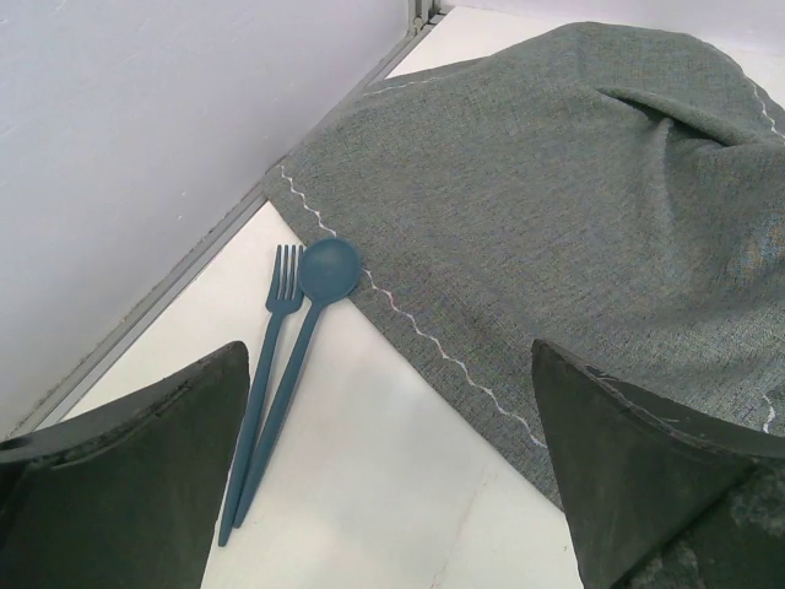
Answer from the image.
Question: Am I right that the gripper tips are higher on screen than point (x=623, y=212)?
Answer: No.

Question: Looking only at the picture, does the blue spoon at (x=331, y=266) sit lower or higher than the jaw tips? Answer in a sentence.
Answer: The blue spoon at (x=331, y=266) is higher in the picture.

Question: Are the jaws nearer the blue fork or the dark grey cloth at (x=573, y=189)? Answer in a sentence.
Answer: For the blue fork versus the dark grey cloth, the item nearer the tool tip is the blue fork.

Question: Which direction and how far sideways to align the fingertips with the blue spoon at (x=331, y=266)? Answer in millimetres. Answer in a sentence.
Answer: Measured sideways from the fingers, the position of the blue spoon at (x=331, y=266) is 38 mm to the left.

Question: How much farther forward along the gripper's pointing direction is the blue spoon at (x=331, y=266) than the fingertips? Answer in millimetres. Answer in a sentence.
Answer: For the fingertips to be even with the blue spoon at (x=331, y=266), the arm must advance 127 mm.

